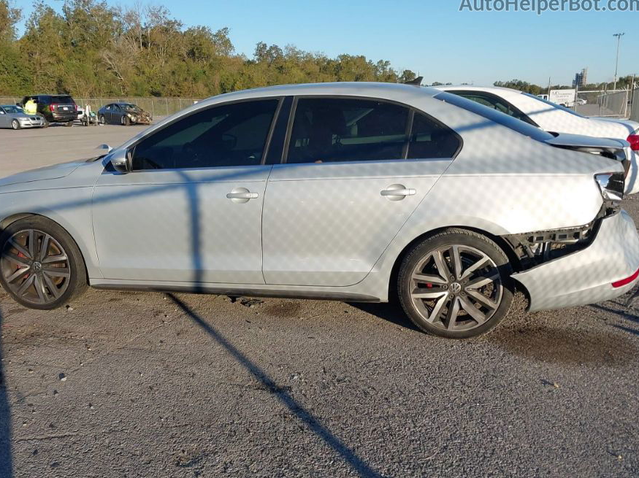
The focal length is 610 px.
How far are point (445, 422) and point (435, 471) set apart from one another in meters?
0.45

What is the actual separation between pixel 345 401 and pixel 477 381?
2.77ft

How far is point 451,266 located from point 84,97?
6945 centimetres

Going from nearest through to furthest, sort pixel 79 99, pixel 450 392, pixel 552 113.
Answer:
pixel 450 392, pixel 552 113, pixel 79 99

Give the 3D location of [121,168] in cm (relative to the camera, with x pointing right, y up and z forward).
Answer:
(-151, 53, 460)

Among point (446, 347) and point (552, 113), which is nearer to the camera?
point (446, 347)

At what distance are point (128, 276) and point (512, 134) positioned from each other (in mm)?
2997

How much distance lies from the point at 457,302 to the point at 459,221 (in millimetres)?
564

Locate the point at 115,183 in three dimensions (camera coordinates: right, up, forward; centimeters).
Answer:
(-155, 42, 460)

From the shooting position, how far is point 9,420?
3295 mm

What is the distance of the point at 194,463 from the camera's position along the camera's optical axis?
292cm

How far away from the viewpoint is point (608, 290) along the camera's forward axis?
13.4 feet

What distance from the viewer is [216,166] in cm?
449

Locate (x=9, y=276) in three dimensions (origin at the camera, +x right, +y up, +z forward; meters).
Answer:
(-2.53, -0.31, 4.89)

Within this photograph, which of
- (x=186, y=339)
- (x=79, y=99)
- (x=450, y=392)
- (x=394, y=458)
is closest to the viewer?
(x=394, y=458)

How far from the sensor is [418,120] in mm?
4269

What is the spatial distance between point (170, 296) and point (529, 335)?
2.95 meters

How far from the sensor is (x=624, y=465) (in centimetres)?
289

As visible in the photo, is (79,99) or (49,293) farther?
(79,99)

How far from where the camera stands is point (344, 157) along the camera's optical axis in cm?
432

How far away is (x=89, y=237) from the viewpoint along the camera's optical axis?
4.66m

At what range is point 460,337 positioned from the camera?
427cm

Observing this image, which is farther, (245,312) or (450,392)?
(245,312)
